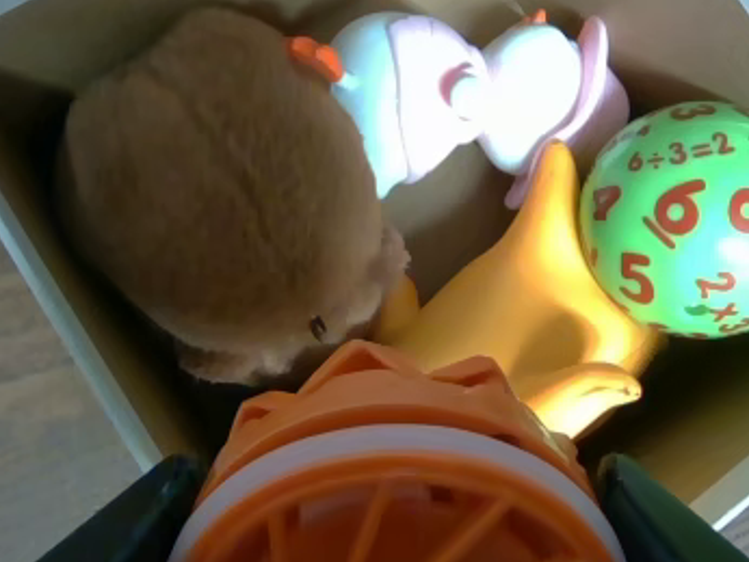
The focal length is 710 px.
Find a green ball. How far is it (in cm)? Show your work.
Pixel: (706, 204)
Edges: (705, 102), (705, 336)
Size in pixels = 336 - 102 = 234 px
Physical size ~ 6.1 cm
Depth = focal length * physical size / size in pixels = 710 * 6.1 / 234 = 18.5 cm
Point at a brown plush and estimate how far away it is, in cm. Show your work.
Pixel: (215, 184)
Edges: (119, 286), (345, 115)
Size in pixels = sqrt((345 - 119)**2 + (286 - 115)**2) = 283 px
Physical size ~ 7.3 cm
Depth = focal length * physical size / size in pixels = 710 * 7.3 / 283 = 18.3 cm
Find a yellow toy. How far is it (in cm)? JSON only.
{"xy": [522, 310], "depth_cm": 20.0}
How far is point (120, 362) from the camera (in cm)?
15.9
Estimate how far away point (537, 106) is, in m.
0.217
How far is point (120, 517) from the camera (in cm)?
7.6
